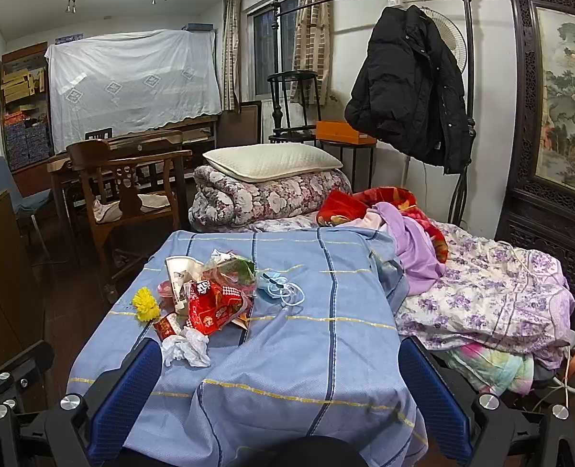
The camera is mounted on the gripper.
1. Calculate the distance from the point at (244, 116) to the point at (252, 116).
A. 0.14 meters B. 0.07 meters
A. 0.14 meters
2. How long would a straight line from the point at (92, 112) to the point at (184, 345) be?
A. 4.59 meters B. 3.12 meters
B. 3.12 meters
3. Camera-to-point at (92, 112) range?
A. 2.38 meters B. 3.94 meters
A. 2.38 meters
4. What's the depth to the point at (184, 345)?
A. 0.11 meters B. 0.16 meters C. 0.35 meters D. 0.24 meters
C. 0.35 meters
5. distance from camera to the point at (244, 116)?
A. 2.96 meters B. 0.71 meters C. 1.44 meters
A. 2.96 meters
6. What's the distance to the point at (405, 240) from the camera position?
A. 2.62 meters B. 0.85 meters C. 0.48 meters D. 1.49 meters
B. 0.85 meters
